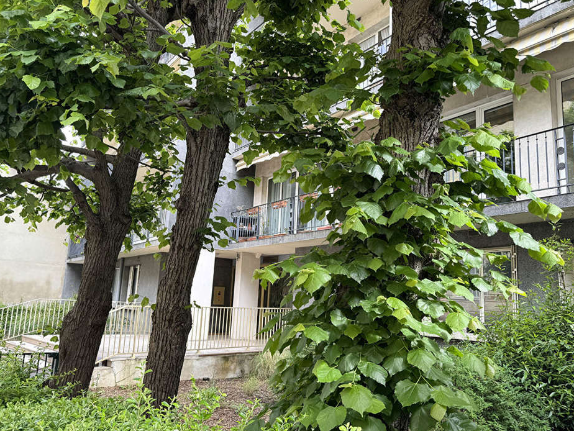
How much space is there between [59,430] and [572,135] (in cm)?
872

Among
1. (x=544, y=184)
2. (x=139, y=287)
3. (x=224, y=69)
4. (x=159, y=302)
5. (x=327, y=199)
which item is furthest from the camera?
(x=139, y=287)

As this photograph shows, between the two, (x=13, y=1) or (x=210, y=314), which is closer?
(x=13, y=1)

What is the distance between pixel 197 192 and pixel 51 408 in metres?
2.17

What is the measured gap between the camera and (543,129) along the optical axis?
25.8 feet

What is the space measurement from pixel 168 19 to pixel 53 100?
3.04 meters

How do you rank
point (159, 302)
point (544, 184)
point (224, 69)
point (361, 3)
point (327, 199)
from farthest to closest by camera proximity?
point (361, 3) > point (544, 184) > point (159, 302) > point (224, 69) > point (327, 199)

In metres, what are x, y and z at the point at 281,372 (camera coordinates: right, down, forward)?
(-0.03, 0.84, 2.28)

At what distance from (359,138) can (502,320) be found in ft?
12.9

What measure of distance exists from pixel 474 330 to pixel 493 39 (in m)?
1.63

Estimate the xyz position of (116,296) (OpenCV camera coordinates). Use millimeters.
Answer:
(-8532, 4058, 21465)

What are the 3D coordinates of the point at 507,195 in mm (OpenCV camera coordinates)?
(1242, -110, 2394)

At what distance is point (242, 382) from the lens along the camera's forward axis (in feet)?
34.2

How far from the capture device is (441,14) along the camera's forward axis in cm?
253

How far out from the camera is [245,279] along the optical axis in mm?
15997

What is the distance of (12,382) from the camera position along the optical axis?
3.38 meters

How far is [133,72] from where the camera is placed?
3.15 m

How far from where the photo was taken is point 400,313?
5.93ft

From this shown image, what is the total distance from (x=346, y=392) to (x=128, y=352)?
9.54m

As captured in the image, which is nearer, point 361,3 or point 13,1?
point 13,1

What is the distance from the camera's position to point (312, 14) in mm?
4511

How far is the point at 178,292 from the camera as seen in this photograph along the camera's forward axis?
399 centimetres
